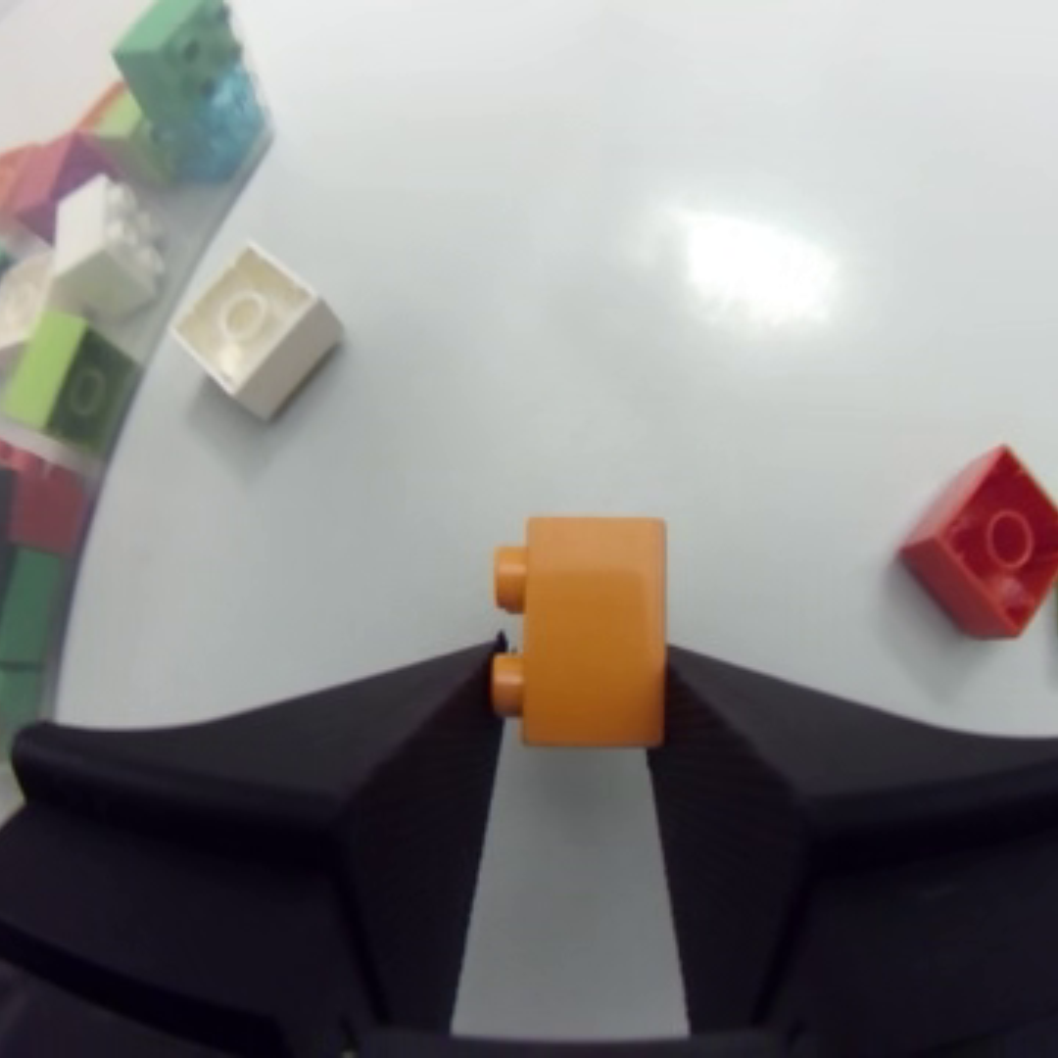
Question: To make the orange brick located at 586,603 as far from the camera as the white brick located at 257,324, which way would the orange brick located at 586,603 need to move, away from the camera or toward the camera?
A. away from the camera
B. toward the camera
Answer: A

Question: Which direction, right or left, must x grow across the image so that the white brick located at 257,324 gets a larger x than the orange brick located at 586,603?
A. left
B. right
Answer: A

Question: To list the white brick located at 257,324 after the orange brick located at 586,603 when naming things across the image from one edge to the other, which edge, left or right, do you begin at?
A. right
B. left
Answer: A

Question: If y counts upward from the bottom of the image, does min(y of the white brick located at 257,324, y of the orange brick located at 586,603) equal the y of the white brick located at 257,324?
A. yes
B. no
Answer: B

